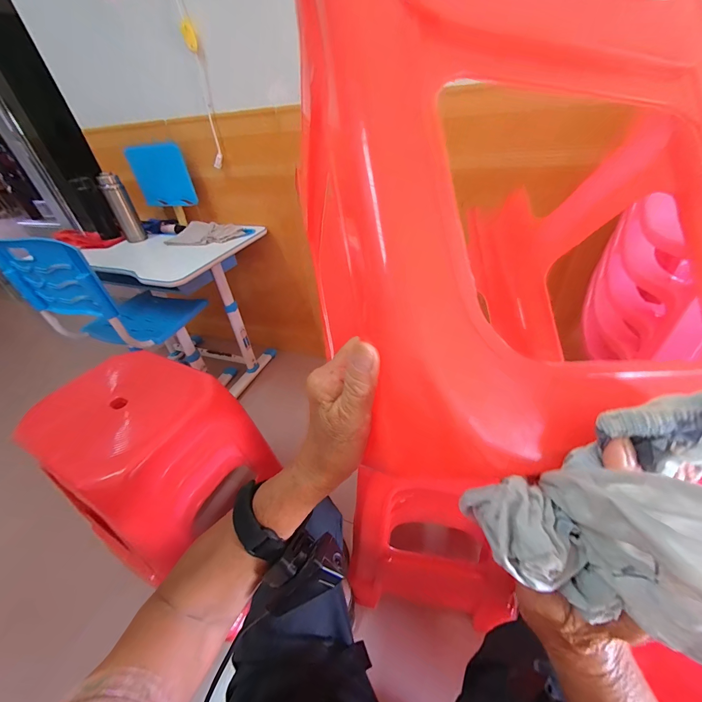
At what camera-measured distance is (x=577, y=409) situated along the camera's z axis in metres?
0.173

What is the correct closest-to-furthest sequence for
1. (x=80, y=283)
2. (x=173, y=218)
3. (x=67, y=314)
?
1. (x=80, y=283)
2. (x=67, y=314)
3. (x=173, y=218)

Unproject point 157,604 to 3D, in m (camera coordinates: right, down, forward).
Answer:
(-0.157, 0.205, 0.251)

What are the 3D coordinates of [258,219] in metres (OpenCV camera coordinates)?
(-0.380, -0.538, 1.273)

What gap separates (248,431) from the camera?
2.125ft

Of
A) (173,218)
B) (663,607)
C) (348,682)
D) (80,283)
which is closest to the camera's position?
(663,607)

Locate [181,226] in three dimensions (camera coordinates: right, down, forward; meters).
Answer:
(-0.672, -0.492, 1.231)

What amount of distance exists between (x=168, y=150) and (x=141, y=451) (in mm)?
1025

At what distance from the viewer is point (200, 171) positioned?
1.182 m

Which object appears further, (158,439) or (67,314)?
(67,314)

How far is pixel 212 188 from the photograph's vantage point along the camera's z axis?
3.972 feet

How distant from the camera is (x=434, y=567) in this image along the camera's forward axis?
685 mm

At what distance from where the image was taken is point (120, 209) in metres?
1.089

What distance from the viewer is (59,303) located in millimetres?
928

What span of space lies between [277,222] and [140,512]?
1111 mm

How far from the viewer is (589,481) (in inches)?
5.91

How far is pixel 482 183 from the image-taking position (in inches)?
35.97

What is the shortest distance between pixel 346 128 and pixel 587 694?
0.392m

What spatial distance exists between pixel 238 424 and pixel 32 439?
1.065 ft

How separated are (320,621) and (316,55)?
0.647m

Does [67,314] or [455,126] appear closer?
[455,126]

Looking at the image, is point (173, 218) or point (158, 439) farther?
point (173, 218)

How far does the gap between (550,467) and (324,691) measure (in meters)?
0.383
